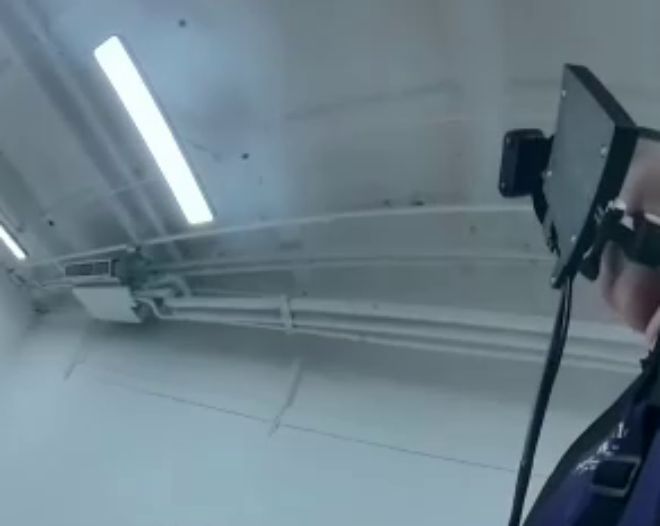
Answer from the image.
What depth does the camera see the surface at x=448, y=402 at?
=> It's about 2.66 m away.
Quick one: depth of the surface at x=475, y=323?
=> Depth: 2.44 m.
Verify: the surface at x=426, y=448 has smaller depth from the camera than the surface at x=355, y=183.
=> Yes.
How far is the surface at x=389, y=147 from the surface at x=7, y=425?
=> Close to 5.33 m.
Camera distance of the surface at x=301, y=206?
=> Depth: 3.45 m.
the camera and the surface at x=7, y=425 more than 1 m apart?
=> Yes.
